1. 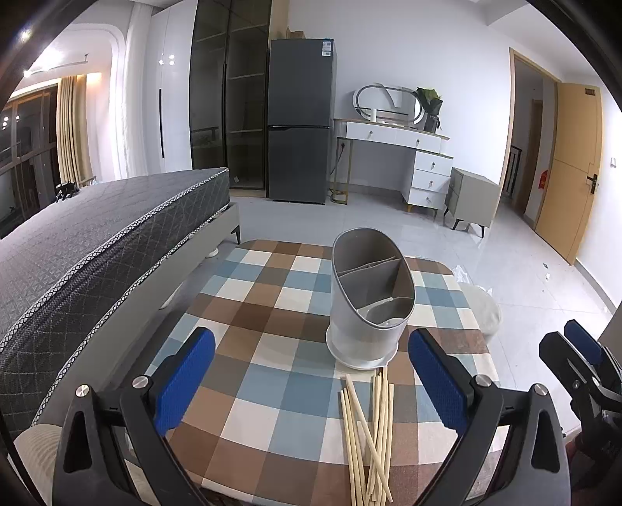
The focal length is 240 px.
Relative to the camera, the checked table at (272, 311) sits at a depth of 428 millimetres.
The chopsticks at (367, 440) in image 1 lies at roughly 233 millimetres from the camera.
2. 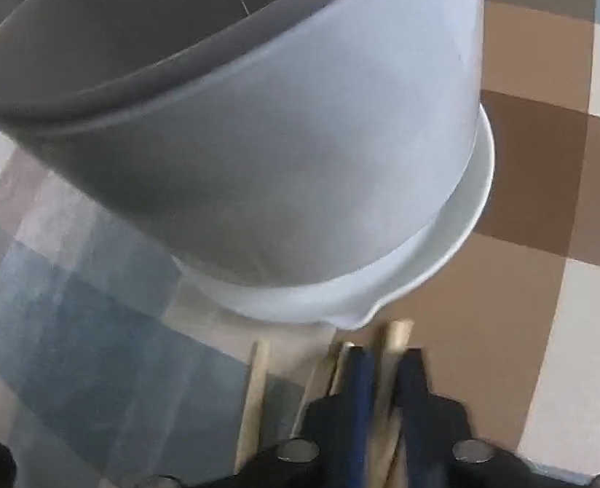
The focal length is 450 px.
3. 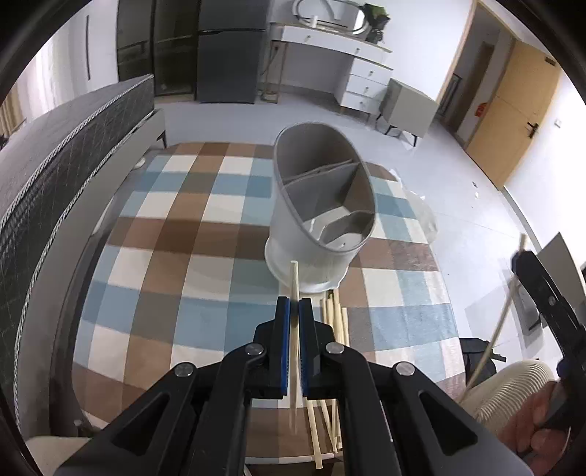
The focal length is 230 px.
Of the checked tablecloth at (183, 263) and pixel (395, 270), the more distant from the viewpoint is pixel (395, 270).
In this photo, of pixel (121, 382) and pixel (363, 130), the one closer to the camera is pixel (121, 382).
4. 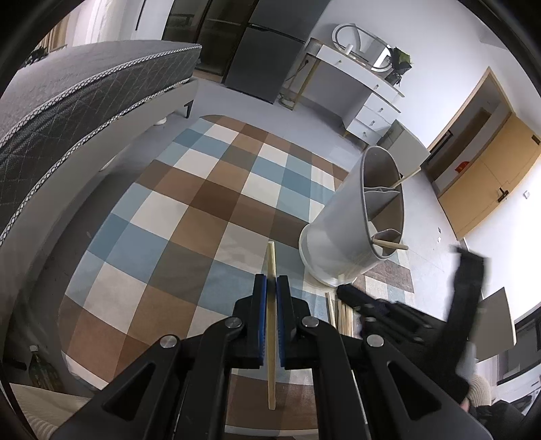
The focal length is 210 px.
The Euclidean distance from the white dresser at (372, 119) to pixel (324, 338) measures 2000 millimetres.
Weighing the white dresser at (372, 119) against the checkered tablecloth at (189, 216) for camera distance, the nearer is the checkered tablecloth.
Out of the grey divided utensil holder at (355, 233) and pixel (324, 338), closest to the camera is pixel (324, 338).
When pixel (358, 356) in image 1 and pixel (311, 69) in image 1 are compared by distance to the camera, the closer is pixel (358, 356) in image 1.
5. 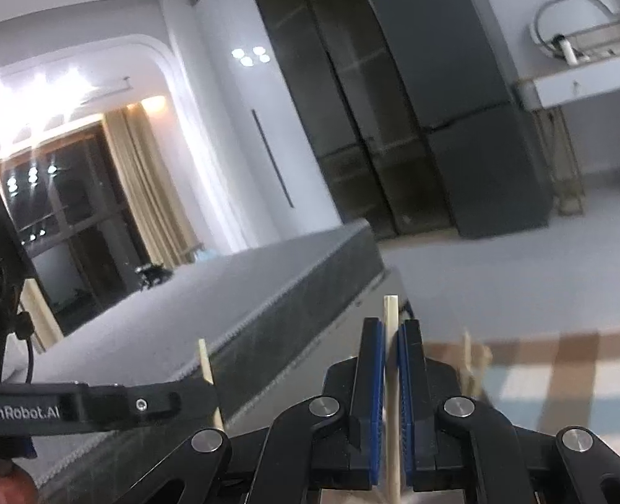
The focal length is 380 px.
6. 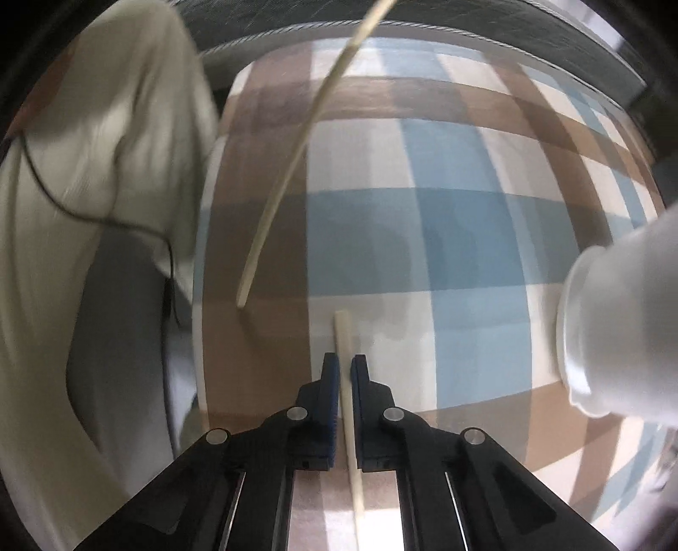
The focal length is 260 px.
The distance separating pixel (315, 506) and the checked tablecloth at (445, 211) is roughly 195 millimetres.
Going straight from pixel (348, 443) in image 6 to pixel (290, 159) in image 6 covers 176 millimetres.
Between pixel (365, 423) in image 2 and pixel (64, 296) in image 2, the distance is 153 millimetres.
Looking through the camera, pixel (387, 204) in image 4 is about 263 millimetres away.
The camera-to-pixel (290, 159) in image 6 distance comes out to 154 millimetres.
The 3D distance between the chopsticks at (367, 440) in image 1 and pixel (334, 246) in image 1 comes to 251 millimetres.
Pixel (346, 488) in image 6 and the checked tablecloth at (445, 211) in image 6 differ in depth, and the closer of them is pixel (346, 488) in image 6.
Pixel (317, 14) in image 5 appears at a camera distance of 1937 millimetres.
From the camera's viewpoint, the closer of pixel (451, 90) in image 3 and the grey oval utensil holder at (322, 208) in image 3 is the grey oval utensil holder at (322, 208) in image 3.
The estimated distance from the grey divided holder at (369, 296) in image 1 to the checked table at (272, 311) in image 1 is 188 millimetres.
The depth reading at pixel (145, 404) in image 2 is 148 millimetres.
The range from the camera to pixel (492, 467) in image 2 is 68 millimetres.
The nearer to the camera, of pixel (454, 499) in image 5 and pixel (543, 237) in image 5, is pixel (454, 499) in image 5.
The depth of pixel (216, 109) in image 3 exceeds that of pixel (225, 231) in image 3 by 1046 millimetres.
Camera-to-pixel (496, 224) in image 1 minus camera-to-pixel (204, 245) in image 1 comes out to 992 millimetres.
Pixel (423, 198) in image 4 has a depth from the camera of 1940 millimetres.
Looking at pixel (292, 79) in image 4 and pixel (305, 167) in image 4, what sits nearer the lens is pixel (305, 167) in image 4.
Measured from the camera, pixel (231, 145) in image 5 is 2797 millimetres away.
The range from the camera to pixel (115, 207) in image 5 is 4039 millimetres.
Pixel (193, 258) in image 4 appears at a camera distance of 241 millimetres.
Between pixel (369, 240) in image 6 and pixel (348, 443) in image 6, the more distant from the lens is pixel (369, 240) in image 6.
